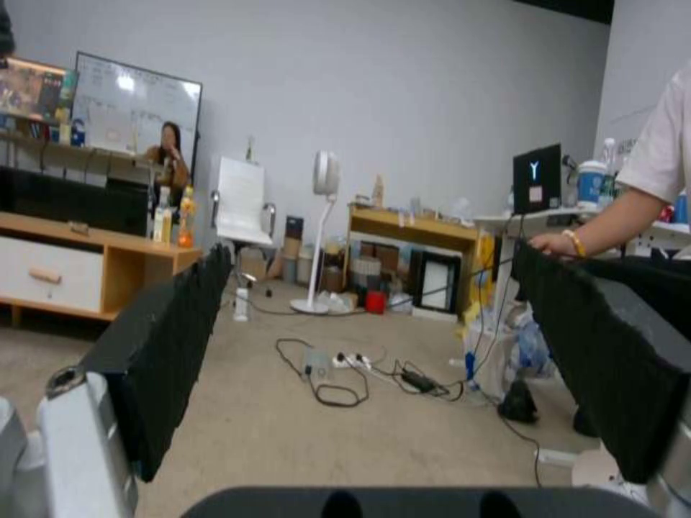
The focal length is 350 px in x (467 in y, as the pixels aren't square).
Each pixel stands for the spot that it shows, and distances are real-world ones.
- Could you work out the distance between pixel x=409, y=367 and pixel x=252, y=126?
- 3.30 m.
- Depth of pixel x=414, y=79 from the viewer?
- 4.50 m.
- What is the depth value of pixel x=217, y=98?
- 4.36 m.
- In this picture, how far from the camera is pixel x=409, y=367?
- 2.07 m.
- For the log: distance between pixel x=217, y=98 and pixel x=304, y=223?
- 1.66 m.
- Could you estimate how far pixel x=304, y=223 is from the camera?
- 4.08 m.
